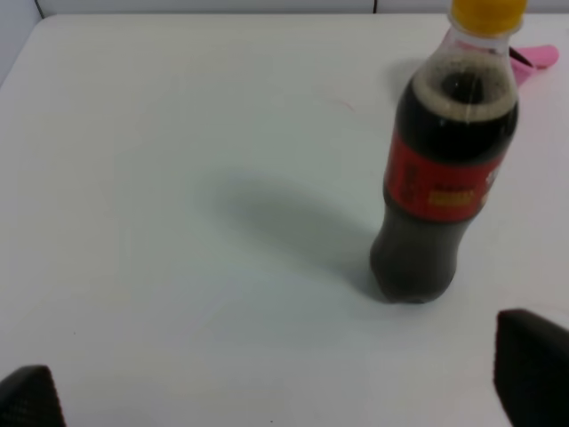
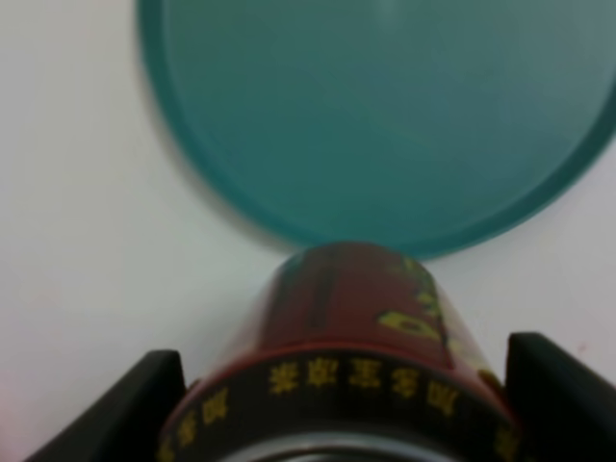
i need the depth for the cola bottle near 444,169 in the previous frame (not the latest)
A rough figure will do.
28 cm.
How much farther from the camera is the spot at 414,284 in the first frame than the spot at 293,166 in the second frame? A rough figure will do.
10 cm.
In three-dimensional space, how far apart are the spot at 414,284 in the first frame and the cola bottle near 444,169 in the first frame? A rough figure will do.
12 cm.
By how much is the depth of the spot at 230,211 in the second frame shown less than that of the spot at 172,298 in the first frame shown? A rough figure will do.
12 cm.
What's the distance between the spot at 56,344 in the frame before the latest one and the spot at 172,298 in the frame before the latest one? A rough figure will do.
8 cm.
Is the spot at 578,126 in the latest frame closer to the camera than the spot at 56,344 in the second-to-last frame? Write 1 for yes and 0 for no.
1
